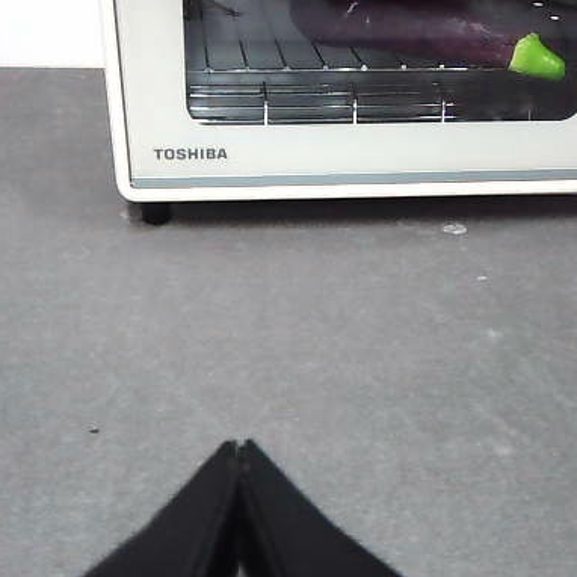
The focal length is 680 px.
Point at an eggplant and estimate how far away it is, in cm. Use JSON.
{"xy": [339, 8], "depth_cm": 35.2}
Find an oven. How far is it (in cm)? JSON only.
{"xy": [265, 79], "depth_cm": 36.7}
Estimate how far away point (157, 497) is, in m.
0.256
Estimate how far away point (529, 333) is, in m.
0.340
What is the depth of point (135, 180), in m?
0.391
